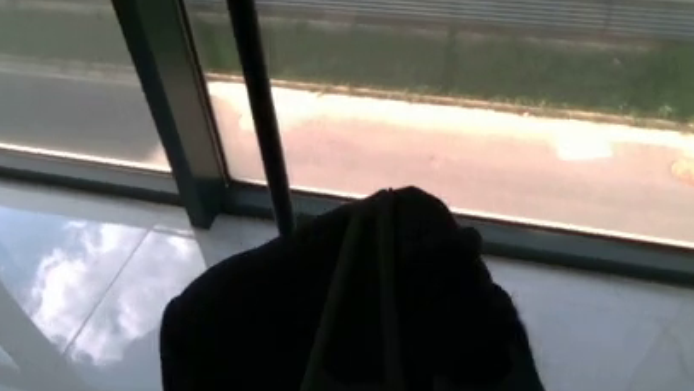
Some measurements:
the spot at (312,185) vs the spot at (132,359) farther: spot at (312,185)
the spot at (408,60) to the spot at (312,185) dist (m): 0.5
Euclidean distance the spot at (132,359) to the spot at (41,142) (m): 0.9
line length the spot at (454,164) to the spot at (532,166) (m): 0.2
depth margin the spot at (46,219) over the spot at (532,166) (m): 0.3
sensor-to-spot at (408,60) distance (m): 1.3
